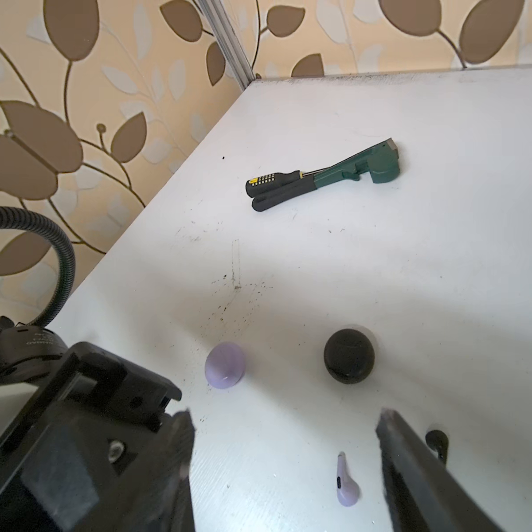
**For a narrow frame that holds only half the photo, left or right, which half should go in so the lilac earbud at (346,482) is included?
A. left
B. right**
B

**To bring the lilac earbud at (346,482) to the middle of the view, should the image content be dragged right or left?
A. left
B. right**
A

